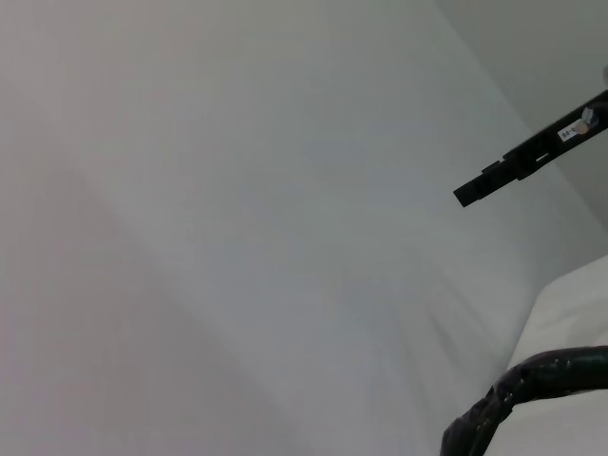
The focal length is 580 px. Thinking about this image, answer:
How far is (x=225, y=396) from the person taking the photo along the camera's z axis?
0.37 m

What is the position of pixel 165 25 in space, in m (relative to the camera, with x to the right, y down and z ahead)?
(-0.107, -0.166, 0.472)

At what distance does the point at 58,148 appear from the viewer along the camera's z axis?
0.38m

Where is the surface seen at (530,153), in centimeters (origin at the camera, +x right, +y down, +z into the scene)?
(19.1, -6.3, 47.9)

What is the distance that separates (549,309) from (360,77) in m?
0.30

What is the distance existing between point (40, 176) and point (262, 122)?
19.1 cm

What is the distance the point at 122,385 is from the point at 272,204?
184 millimetres

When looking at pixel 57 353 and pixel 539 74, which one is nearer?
pixel 57 353

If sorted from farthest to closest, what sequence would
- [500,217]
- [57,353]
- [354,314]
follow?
[500,217], [354,314], [57,353]

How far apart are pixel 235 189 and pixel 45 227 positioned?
14.3 centimetres

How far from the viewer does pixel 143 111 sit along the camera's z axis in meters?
0.43

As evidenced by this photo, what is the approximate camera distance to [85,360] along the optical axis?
335 mm

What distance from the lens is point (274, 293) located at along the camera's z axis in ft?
1.41

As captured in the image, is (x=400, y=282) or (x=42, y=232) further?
(x=400, y=282)

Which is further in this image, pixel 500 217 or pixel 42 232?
pixel 500 217

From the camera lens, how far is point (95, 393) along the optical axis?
33.0 centimetres

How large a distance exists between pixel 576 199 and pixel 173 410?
61.5cm

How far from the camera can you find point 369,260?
1.641ft

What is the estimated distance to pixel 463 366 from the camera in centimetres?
51.6

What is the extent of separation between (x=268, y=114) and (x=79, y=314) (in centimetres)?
23.9

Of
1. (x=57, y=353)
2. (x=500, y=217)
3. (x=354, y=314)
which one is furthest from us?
(x=500, y=217)

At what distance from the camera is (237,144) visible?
1.525ft

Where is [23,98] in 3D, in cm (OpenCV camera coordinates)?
(-17.7, -8.6, 37.8)
